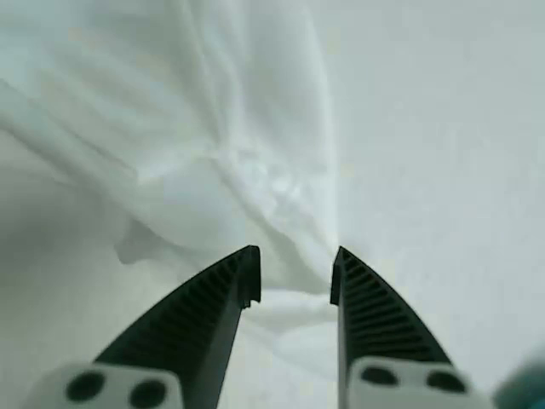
Looking through the camera, point (x=449, y=308) is about 20.4 cm away.
The image puts point (x=87, y=175) at a depth of 17.4 cm.
Seen from the camera, point (x=391, y=274) lies further off than point (x=229, y=290) by about 8.8 cm.
The camera's distance to point (x=170, y=82) comes out to 17.5 cm.
The actual distance between point (x=449, y=308) and point (x=391, y=274) is close to 3.8 cm.
